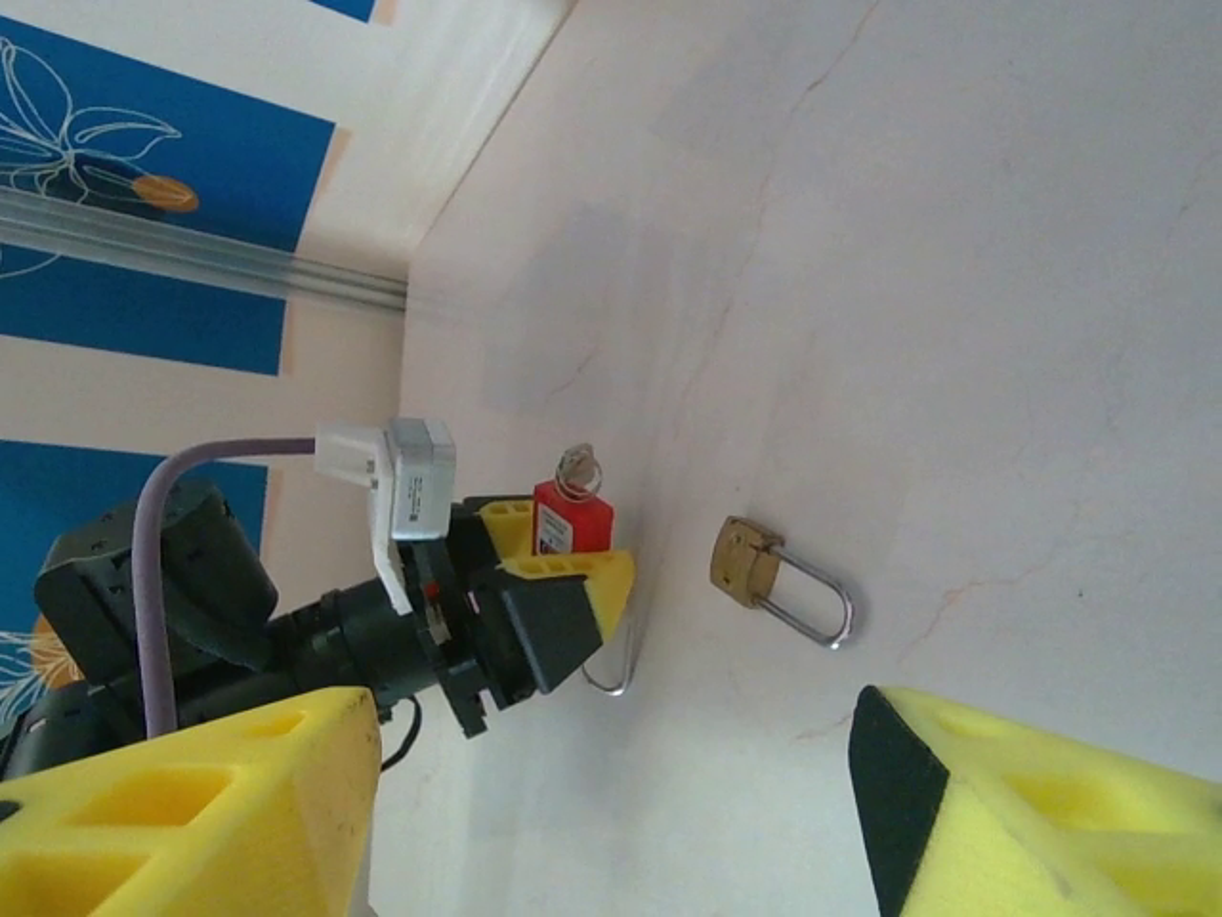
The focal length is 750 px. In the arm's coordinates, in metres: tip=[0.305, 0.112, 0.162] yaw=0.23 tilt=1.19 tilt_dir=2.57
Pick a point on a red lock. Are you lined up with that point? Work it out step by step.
Red lock: pixel (575, 520)
Where the gripper would land, going straight down: (1203, 702)
Error right in the picture ≈ -0.210 m
Error up in the picture ≈ 0.070 m
Picture right, in the arm's axes = (cos(yaw), sin(yaw)) = (cos(0.23), sin(0.23)) = (0.974, 0.228)
Picture up, in the arm's axes = (-sin(yaw), cos(yaw)) = (-0.228, 0.974)
Move = error right × picture right + error up × picture up = -0.210 × (0.974, 0.228) + 0.070 × (-0.228, 0.974) = (-0.221, 0.020) m
Goal = tip + move = (0.305, 0.112) + (-0.221, 0.020) = (0.084, 0.132) m
Distance to move = √((-0.221)² + 0.020²) = 0.222 m
Lined up (within 0.02 m)? 0.222 ≥ 0.02, so no
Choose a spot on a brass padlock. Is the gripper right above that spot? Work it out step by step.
Brass padlock: pixel (749, 553)
Where the gripper would land, going straight down: (1203, 702)
Error right in the picture ≈ -0.136 m
Error up in the picture ≈ 0.048 m
Picture right, in the arm's axes = (cos(yaw), sin(yaw)) = (cos(0.23), sin(0.23)) = (0.974, 0.228)
Picture up, in the arm's axes = (-sin(yaw), cos(yaw)) = (-0.228, 0.974)
Move = error right × picture right + error up × picture up = -0.136 × (0.974, 0.228) + 0.048 × (-0.228, 0.974) = (-0.143, 0.016) m
Goal = tip + move = (0.305, 0.112) + (-0.143, 0.016) = (0.162, 0.128) m
Distance to move = √((-0.143)² + 0.016²) = 0.144 m
Lined up (within 0.02 m)? 0.144 ≥ 0.02, so no
